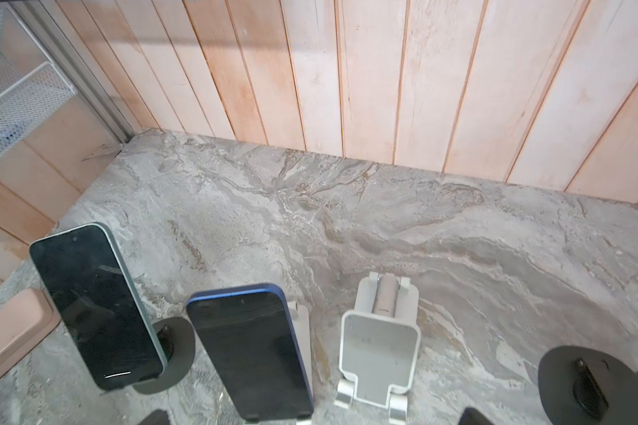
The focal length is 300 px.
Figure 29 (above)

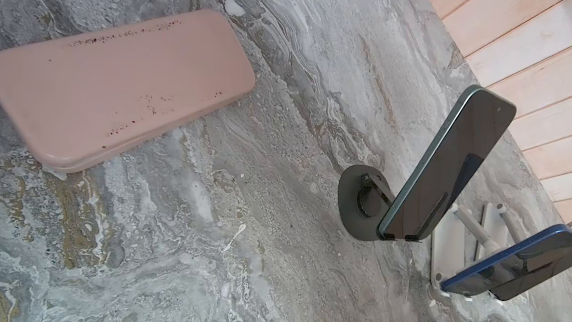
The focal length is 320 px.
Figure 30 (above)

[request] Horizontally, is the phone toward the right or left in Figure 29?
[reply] left
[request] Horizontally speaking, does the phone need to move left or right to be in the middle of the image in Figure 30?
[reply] left
